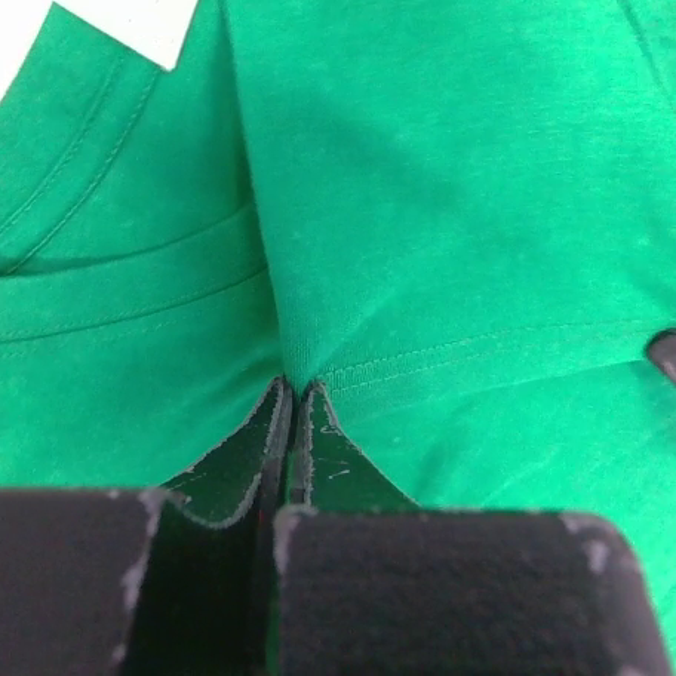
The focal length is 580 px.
I need the distance between the fingertips and the green t-shirt at <433, 193>. Answer in inches. -> It measures 2.9 in.
How far is the label at <143, 5> in front of your fingers, counting only the direction they point, in inches? -> I'd say 2.3 in.
Which way should the end effector shift to line up with the label at <143, 5>, left or right? -> Left, that's it.
